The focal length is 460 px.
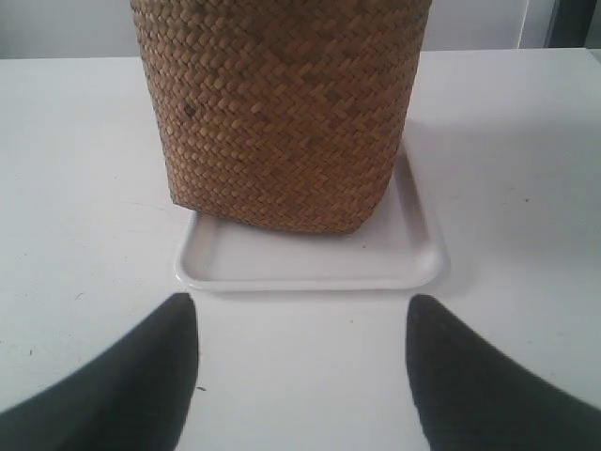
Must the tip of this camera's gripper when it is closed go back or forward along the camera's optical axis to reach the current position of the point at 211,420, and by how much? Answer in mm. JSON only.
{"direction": "forward", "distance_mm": 137}

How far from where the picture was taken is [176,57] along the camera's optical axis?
284 millimetres

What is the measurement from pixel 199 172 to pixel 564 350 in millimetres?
261

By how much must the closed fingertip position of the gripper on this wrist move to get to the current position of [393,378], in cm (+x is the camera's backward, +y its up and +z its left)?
(-14.9, -6.5, -5.3)

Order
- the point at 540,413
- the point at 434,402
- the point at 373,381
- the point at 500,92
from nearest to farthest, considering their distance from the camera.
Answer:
the point at 540,413 < the point at 434,402 < the point at 373,381 < the point at 500,92

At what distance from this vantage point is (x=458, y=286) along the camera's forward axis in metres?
0.322

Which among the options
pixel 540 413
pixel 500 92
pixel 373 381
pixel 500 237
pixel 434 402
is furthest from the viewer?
pixel 500 92

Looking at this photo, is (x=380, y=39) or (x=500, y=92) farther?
(x=500, y=92)

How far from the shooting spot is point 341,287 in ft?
1.074

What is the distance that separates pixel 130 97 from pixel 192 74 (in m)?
0.378

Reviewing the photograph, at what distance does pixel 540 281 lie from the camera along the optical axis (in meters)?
0.319

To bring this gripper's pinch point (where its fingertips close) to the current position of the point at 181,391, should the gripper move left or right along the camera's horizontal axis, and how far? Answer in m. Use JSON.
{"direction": "left", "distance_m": 0.028}

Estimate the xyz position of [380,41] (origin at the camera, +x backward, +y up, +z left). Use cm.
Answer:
(-27.9, 9.9, -4.9)

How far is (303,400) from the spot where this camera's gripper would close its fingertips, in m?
0.161

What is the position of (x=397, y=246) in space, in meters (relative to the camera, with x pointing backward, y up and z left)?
(-0.358, -0.031, -0.076)

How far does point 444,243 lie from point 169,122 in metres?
0.222

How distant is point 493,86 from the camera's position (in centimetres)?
56.5

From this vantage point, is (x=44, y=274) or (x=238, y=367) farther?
(x=44, y=274)

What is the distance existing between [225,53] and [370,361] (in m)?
0.201

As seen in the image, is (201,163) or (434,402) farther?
(201,163)

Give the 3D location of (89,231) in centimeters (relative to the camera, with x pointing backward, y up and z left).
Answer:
(-39.7, -2.1, 17.8)

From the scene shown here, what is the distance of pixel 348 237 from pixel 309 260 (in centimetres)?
4.0

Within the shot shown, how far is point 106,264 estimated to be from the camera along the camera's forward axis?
363 millimetres

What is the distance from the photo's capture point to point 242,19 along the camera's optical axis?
0.839ft

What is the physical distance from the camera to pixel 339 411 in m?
0.256

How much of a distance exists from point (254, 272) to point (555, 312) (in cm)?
20.4

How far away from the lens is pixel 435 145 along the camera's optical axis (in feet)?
1.539
